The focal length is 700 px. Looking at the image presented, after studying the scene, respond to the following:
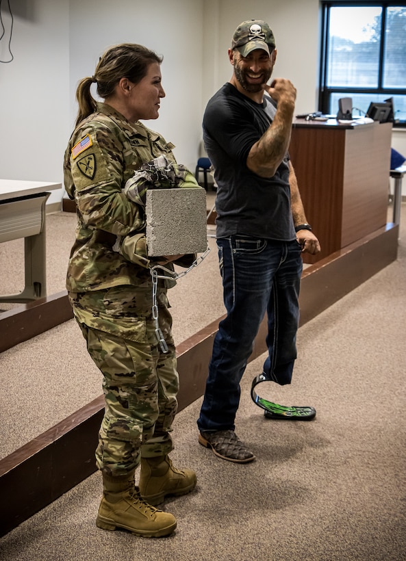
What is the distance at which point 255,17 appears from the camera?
346 inches

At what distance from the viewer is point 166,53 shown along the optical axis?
8250 millimetres

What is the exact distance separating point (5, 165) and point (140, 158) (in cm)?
501

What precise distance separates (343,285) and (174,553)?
286 centimetres

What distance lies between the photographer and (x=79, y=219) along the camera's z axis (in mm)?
1828

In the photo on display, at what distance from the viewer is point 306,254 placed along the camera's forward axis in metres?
4.92

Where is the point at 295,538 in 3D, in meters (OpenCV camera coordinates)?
(0.26, 0.73, 1.96)

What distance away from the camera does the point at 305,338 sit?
3703 mm

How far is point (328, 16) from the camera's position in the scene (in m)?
8.71

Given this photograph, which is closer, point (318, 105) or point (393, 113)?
point (393, 113)

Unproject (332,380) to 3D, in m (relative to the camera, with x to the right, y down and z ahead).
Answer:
(0.58, 0.45, 3.16)

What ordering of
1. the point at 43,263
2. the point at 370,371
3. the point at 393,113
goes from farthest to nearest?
the point at 393,113, the point at 43,263, the point at 370,371

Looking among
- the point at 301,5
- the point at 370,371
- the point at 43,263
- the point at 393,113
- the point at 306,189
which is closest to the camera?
the point at 370,371

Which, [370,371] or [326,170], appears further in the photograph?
[326,170]

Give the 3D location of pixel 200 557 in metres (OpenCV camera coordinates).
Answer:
(-0.01, 0.74, 1.87)

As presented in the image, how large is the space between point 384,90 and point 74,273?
25.4ft

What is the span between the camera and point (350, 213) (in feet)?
16.2

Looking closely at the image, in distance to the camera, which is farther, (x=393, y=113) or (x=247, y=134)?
(x=393, y=113)

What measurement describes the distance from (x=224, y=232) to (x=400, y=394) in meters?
1.24

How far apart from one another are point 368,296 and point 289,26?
5274 millimetres

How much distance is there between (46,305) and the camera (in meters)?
3.70

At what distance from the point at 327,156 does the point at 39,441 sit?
3.22 m

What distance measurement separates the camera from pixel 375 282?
4828mm
